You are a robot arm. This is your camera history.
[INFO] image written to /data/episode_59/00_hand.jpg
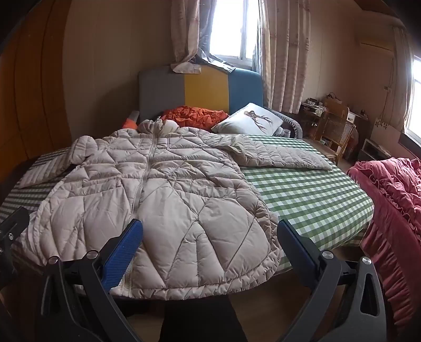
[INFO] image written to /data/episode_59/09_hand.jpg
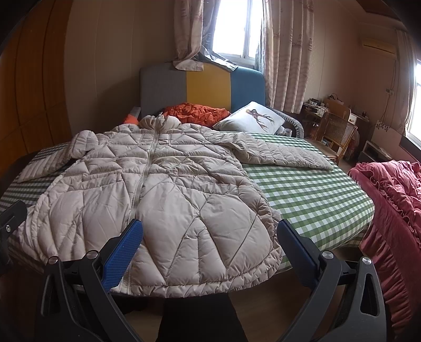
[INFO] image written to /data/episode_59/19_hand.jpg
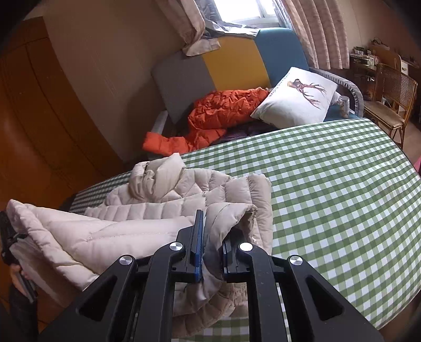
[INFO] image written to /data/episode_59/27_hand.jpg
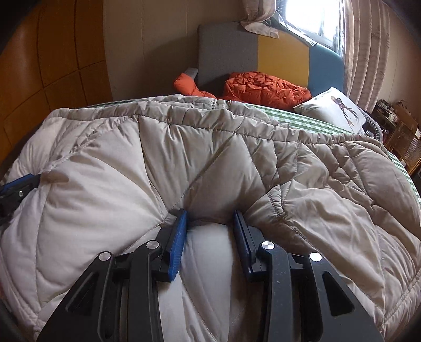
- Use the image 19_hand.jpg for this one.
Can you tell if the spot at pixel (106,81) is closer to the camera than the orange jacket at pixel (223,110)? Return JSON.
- {"value": false}
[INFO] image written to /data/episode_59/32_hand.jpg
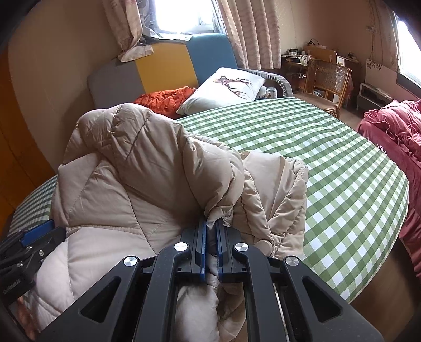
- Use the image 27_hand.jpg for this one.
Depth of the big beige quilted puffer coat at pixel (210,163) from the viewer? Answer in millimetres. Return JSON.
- {"value_mm": 116}
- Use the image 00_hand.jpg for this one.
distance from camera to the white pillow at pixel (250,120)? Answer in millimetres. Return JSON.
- {"value_mm": 969}
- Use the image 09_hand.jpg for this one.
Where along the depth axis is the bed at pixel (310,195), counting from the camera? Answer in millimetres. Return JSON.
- {"value_mm": 362}
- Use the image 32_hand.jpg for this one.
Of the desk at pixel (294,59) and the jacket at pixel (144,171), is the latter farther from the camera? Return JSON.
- {"value": false}
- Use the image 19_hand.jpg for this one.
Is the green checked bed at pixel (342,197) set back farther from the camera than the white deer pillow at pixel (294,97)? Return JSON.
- {"value": false}
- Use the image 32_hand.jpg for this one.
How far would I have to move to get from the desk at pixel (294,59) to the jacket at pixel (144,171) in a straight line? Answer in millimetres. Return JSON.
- {"value_mm": 1762}
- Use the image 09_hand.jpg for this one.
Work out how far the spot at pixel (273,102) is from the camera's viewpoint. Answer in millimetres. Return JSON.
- {"value_mm": 1431}
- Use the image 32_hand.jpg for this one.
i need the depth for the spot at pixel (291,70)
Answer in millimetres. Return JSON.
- {"value_mm": 1259}
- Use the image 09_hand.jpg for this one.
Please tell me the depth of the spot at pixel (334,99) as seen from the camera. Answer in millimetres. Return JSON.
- {"value_mm": 1605}
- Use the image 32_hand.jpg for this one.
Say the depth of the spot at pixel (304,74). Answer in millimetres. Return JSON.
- {"value_mm": 1215}
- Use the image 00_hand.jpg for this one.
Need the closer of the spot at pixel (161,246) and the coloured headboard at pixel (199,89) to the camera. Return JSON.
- {"value": "spot at pixel (161,246)"}
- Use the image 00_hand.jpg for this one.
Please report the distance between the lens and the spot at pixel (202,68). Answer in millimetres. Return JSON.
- {"value_mm": 1111}
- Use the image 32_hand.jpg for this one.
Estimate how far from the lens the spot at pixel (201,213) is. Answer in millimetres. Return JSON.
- {"value_mm": 107}
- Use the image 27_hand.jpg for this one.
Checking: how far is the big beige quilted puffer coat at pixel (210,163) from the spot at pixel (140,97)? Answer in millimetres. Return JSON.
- {"value_mm": 1444}
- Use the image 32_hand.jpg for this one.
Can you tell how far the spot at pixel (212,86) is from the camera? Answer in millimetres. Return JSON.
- {"value_mm": 734}
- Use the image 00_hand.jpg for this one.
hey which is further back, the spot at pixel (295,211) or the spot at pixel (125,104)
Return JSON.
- {"value": "spot at pixel (125,104)"}
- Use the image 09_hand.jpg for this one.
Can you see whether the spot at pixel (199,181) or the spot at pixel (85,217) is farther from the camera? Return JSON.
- {"value": "spot at pixel (199,181)"}
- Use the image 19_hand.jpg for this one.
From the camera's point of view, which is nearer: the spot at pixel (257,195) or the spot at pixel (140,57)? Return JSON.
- {"value": "spot at pixel (257,195)"}
